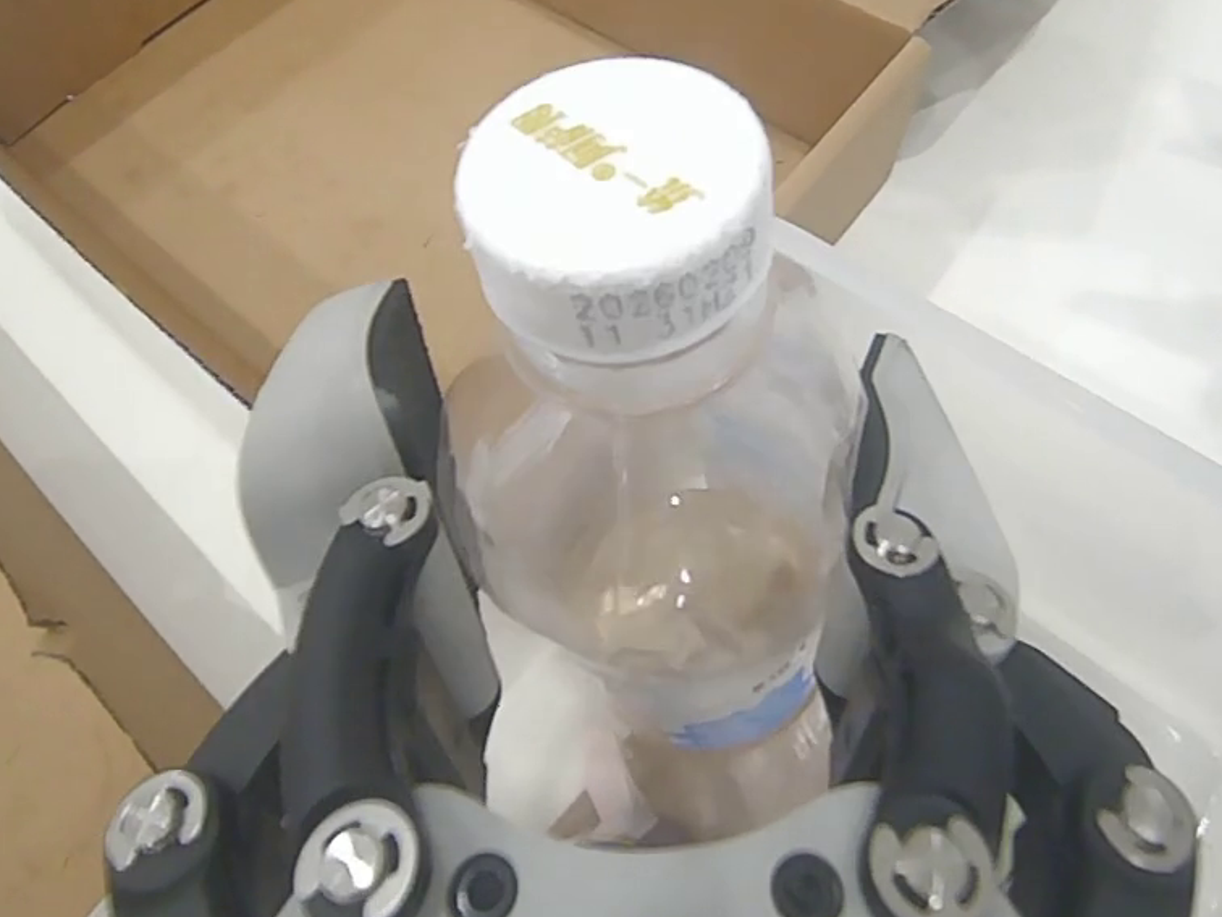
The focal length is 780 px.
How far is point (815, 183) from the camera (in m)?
0.224
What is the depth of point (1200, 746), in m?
0.206
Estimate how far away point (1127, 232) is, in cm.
28.6
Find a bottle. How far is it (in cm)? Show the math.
Location: (648, 461)
Endpoints: (446, 441), (850, 459)
Size in pixels = sqrt((850 - 446)^2 + (459 - 441)^2) = 404 px
Actual size ≈ 5.9 cm
Distance from the camera = focal length * actual size / size in pixels = 780 * 5.9 / 404 = 11.4 cm
